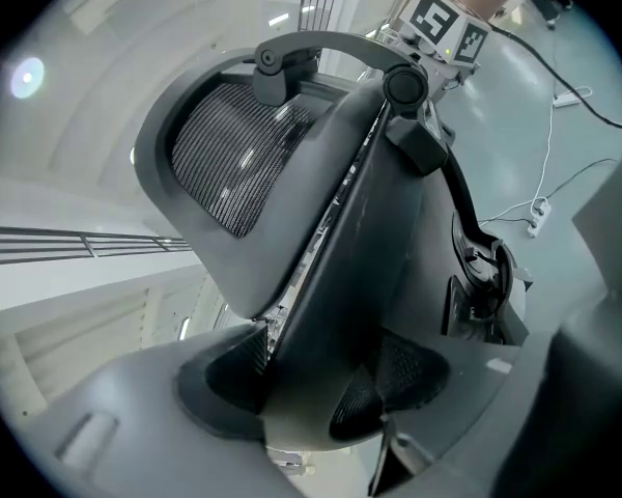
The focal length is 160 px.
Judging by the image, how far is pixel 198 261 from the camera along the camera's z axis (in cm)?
233.6

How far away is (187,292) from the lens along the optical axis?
2.638 m

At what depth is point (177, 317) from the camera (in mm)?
2505

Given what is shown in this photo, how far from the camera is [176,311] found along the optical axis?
2412mm
